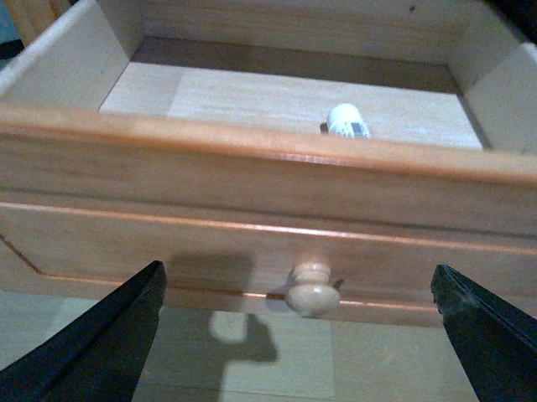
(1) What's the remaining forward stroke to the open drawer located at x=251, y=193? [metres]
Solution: About 0.028 m
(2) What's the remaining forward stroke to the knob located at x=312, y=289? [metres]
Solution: About 0.031 m
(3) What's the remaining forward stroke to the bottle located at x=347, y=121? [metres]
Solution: About 0.180 m
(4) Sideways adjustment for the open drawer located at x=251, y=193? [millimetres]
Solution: Left 15 mm
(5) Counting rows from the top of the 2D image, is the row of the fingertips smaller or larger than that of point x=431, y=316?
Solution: Smaller
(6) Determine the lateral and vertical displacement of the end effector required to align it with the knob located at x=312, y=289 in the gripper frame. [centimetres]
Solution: Right 1.1 cm; down 3.5 cm
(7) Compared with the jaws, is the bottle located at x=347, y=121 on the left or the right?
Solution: Right
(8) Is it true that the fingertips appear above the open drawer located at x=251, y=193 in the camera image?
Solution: No
